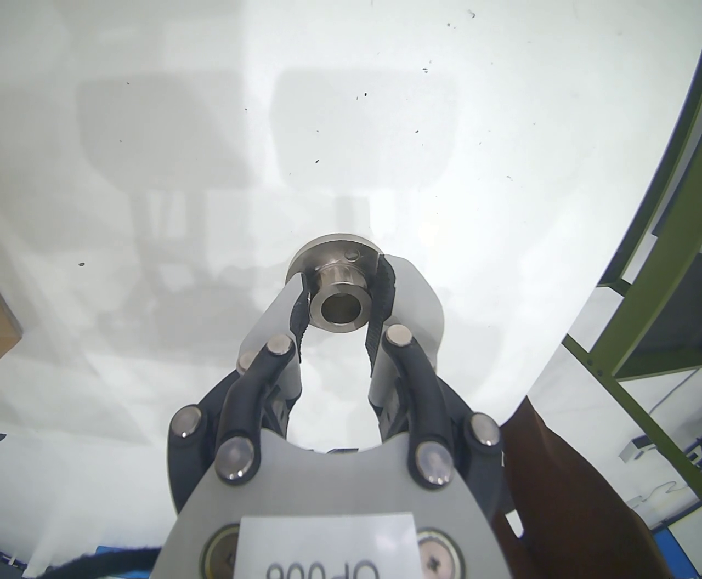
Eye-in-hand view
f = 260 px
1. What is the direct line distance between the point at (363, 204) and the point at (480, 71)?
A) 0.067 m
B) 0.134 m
A
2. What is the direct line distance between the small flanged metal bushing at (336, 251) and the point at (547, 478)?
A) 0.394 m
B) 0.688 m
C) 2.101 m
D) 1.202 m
B
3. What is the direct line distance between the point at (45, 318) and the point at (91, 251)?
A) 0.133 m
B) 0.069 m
B
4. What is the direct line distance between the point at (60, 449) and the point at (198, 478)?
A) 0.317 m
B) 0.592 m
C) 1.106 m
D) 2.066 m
A
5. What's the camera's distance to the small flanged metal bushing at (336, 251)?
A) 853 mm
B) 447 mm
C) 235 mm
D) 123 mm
D
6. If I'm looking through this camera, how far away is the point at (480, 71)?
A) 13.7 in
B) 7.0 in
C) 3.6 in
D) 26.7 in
C
